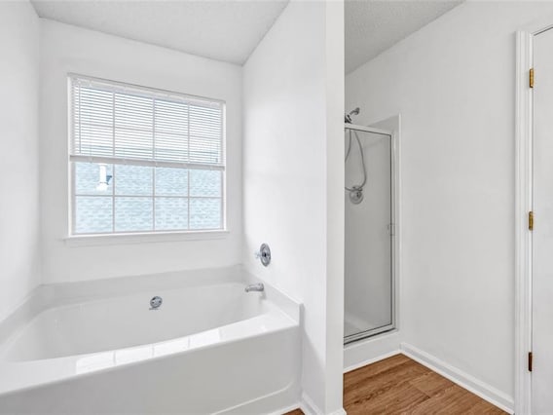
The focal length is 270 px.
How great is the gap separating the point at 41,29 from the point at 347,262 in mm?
2860

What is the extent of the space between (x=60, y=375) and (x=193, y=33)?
7.33 feet

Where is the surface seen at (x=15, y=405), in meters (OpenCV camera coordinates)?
(-1.01, 0.77, 0.99)

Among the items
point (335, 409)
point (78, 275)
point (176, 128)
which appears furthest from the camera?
point (176, 128)

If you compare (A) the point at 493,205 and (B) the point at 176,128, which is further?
(B) the point at 176,128

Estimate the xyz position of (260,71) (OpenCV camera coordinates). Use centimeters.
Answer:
(-13, -107, 212)

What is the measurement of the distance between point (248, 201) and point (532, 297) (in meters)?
1.89

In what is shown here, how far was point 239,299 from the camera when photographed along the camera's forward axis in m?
2.21

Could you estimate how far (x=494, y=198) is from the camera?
1636 mm

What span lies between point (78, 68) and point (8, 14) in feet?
1.79

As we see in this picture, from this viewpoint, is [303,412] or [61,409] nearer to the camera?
[61,409]

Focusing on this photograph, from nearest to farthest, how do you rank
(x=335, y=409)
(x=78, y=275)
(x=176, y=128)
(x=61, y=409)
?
(x=61, y=409) < (x=335, y=409) < (x=78, y=275) < (x=176, y=128)

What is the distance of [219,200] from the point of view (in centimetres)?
244

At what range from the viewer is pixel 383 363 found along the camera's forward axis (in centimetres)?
198

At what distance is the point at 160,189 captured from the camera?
2196 millimetres

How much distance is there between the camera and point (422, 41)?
203cm

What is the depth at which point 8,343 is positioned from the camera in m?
1.29

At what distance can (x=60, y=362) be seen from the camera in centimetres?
116

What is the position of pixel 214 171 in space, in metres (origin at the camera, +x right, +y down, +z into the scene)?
(-0.57, -0.32, 2.41)

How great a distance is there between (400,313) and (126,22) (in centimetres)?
300

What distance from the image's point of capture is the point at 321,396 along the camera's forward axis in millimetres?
1413

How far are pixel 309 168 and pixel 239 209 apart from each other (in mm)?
1128
